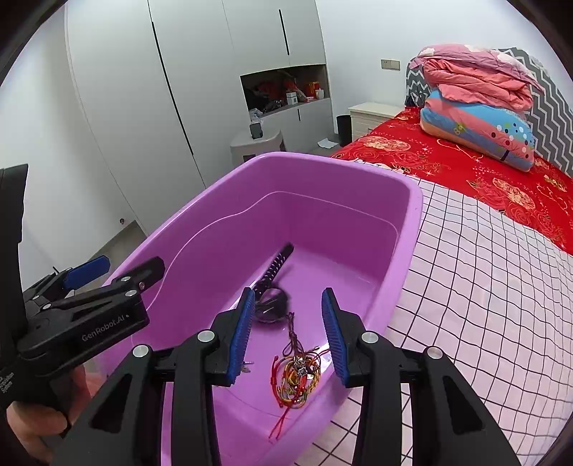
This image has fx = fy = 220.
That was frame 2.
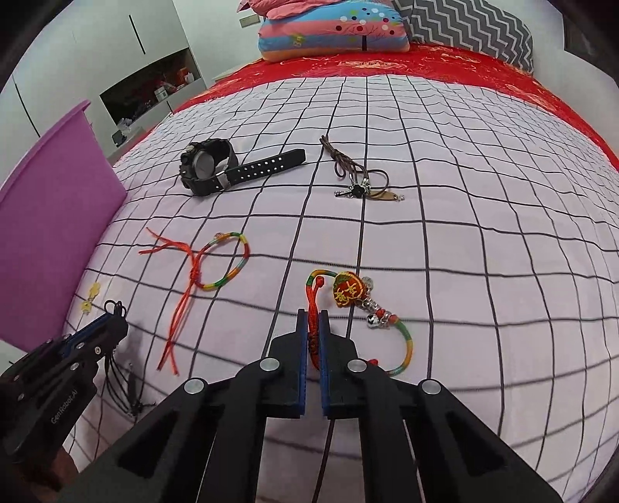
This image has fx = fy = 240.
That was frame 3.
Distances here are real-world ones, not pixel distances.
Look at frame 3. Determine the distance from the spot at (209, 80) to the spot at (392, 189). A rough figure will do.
approx. 8ft

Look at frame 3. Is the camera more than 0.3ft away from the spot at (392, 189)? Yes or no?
yes

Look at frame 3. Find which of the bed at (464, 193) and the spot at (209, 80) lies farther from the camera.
the spot at (209, 80)

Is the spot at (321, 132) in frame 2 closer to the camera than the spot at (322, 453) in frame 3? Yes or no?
no

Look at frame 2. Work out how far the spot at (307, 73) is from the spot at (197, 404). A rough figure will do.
approx. 8ft

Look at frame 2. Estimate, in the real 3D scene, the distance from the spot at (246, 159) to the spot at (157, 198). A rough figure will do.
approx. 2ft

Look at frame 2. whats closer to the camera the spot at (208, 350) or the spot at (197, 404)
the spot at (197, 404)

